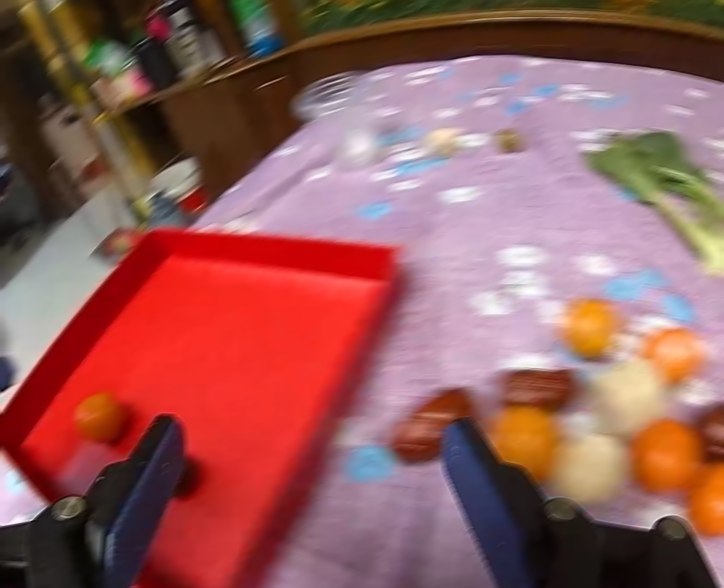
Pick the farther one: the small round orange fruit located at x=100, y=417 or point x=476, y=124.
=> Point x=476, y=124.
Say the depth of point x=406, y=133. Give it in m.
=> 0.452 m.
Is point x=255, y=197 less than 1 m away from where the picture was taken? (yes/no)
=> Yes.
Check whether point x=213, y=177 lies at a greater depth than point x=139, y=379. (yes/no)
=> Yes.
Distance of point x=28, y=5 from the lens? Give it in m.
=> 1.271 m.
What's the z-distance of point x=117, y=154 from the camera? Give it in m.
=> 1.813 m.
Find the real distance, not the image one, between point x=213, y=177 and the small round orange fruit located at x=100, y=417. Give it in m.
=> 1.668 m.
